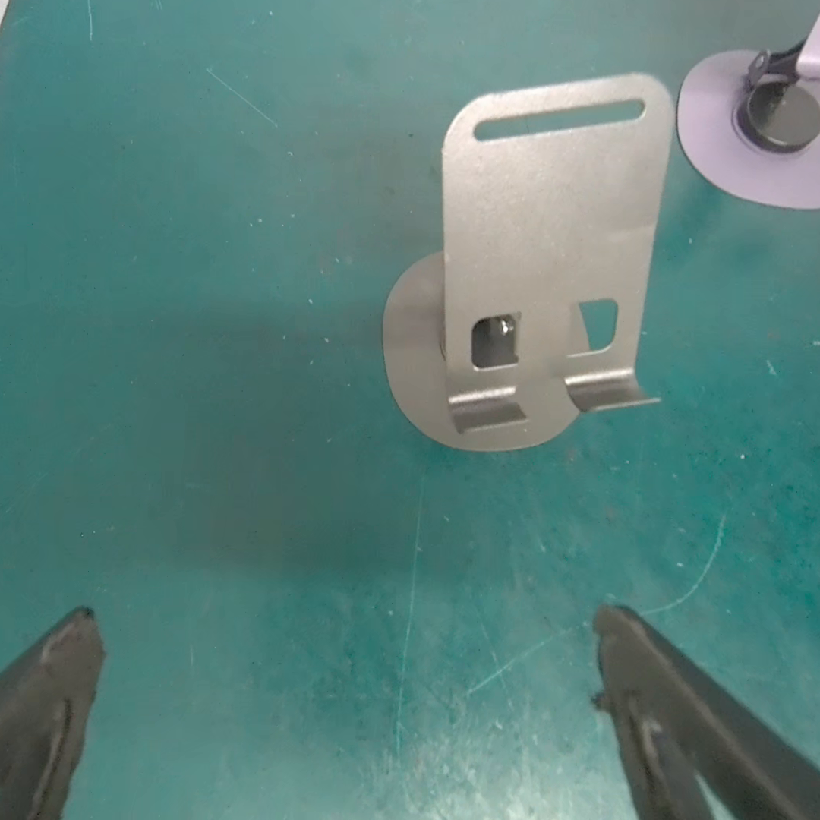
**how do i move the hand so it points straight at the grey stand seen at (550, 199), left/right and up/down
(Unit: mm)**
right 54mm, up 62mm

**what's the forward distance to the grey stand seen at (550, 199) from the fingertips along the approach axis
(Unit: mm)**
72mm

